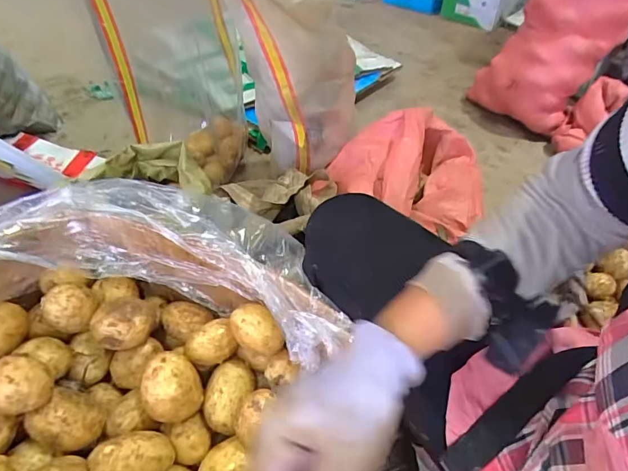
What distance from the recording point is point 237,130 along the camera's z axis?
44.97 inches

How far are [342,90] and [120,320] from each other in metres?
0.519

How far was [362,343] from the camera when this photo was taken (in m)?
0.315

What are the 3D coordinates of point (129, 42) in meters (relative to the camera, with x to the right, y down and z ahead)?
(-0.478, -0.508, 1.170)

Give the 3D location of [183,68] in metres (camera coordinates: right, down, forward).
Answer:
(-0.372, -0.489, 1.282)

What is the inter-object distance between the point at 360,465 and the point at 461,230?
1.624 feet

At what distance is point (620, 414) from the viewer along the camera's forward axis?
0.761ft

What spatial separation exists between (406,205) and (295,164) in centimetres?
24.3

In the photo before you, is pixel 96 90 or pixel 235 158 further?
pixel 96 90

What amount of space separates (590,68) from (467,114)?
1.223 feet

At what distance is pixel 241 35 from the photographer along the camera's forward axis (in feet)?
2.061

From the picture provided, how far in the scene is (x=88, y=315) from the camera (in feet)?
1.842

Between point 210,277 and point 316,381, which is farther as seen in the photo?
point 210,277

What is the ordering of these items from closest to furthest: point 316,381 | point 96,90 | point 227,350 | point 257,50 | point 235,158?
1. point 316,381
2. point 227,350
3. point 257,50
4. point 235,158
5. point 96,90

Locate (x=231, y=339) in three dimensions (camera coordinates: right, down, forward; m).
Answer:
(-0.098, 0.126, 0.554)

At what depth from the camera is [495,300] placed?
0.329 metres

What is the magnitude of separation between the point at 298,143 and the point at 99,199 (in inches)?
13.09

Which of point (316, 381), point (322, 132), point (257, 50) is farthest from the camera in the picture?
point (322, 132)

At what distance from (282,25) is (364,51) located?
879 millimetres

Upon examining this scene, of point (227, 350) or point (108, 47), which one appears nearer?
point (227, 350)

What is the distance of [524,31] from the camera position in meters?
1.151

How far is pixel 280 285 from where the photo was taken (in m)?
0.502

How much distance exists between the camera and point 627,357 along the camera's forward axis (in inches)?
9.24
